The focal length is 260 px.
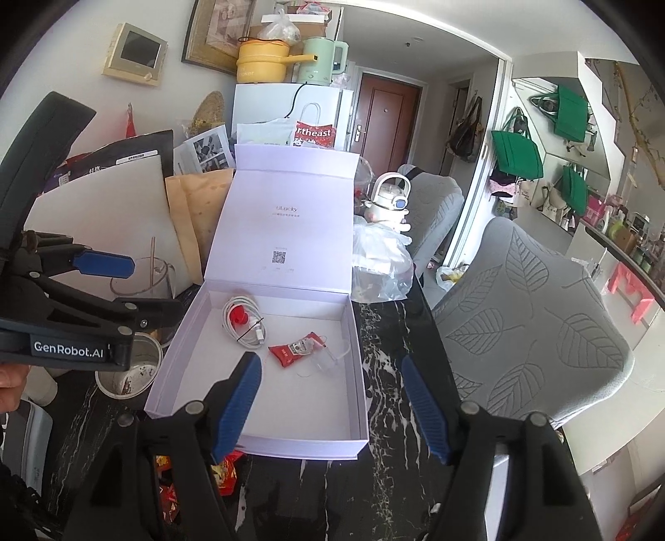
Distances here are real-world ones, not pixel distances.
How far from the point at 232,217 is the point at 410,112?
3.995 metres

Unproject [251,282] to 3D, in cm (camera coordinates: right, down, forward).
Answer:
(-11.6, -0.8, 36.0)

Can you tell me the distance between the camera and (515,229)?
0.435 meters

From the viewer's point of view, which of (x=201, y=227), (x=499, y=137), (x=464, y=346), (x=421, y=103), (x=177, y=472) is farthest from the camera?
(x=421, y=103)

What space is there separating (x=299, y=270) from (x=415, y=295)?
0.256 m

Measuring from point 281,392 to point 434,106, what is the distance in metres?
3.792

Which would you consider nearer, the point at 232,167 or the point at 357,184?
the point at 232,167

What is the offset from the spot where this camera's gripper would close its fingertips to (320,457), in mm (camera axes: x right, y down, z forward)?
(-13, 142, 98)

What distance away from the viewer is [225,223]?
15.01 inches

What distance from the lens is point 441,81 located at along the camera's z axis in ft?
7.693

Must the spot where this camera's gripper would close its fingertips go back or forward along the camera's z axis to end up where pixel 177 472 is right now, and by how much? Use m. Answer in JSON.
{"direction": "back", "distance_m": 0.084}

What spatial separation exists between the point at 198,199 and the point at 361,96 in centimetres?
381.7

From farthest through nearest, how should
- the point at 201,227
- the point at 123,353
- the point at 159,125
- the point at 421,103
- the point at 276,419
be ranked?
the point at 421,103 → the point at 159,125 → the point at 201,227 → the point at 276,419 → the point at 123,353

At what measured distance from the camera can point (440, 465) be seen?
229 millimetres

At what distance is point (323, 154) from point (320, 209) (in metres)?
0.103

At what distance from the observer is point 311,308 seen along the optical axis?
388 millimetres

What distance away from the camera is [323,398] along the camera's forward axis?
291 mm

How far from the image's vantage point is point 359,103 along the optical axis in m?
3.076

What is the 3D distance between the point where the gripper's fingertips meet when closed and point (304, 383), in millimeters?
197

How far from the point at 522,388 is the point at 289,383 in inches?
14.63

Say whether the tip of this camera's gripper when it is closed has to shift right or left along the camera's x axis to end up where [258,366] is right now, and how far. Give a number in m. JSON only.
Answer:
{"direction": "left", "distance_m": 0.035}

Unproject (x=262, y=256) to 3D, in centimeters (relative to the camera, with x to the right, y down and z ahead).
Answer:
(-10.4, -4.7, 37.2)

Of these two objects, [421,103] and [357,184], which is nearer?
[357,184]

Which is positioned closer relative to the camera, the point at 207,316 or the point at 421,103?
the point at 207,316

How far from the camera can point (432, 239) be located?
614mm

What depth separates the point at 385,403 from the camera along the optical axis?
0.977 ft

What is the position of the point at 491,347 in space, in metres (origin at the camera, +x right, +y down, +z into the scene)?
(0.302, 0.112, 0.406)
